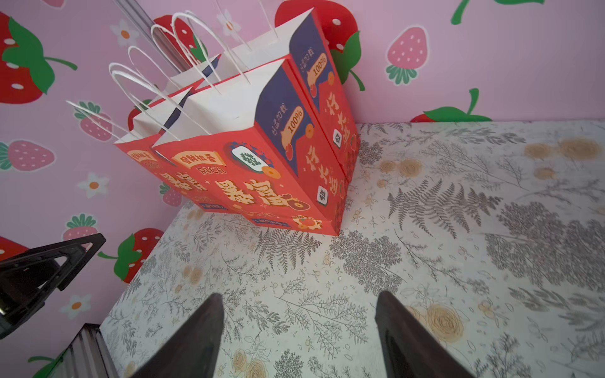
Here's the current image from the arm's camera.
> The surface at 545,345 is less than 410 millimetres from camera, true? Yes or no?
yes
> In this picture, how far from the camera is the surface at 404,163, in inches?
17
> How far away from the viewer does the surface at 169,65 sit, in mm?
669
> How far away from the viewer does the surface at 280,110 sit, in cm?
26
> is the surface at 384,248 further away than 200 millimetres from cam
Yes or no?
yes
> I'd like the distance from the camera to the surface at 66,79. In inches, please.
20
